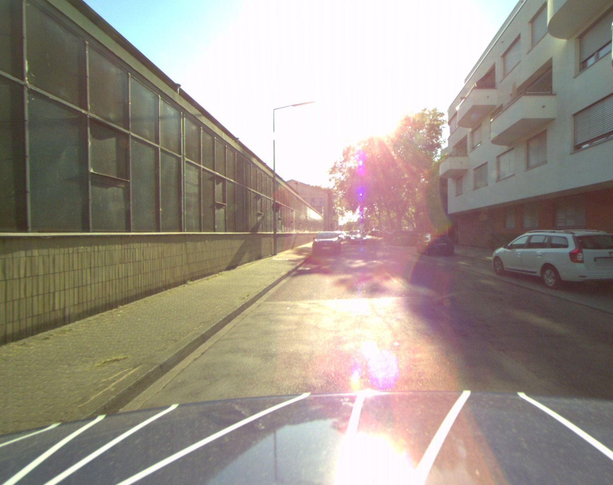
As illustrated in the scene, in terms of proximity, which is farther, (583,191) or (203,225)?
(583,191)

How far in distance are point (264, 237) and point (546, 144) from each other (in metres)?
14.2

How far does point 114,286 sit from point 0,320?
6.01 feet

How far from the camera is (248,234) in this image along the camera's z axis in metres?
14.2

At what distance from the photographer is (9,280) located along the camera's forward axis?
4.49m

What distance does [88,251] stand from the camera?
567 centimetres

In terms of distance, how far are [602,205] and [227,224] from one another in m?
14.8

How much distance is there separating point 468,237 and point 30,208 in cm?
2853

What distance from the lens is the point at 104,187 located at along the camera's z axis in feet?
20.1

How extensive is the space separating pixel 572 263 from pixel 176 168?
996 centimetres

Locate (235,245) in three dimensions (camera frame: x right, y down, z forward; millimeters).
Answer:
(-2472, 86, 12226)

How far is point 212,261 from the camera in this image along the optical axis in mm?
10251

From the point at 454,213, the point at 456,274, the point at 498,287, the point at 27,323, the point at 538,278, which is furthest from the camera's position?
the point at 454,213

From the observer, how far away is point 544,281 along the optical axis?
7.89 meters

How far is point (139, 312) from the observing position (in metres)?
6.51

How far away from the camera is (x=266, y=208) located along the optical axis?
17.4 metres

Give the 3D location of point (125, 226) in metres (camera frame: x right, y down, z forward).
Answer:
(-3.32, -0.32, 6.65)

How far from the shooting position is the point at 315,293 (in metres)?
8.48

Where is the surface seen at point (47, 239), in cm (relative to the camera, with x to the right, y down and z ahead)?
(-359, -5, 521)

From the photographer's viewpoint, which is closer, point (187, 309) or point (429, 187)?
point (187, 309)

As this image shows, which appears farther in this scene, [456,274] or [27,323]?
[456,274]

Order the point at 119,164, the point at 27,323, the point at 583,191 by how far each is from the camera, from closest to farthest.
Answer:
the point at 27,323
the point at 119,164
the point at 583,191

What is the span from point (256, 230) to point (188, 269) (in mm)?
6973
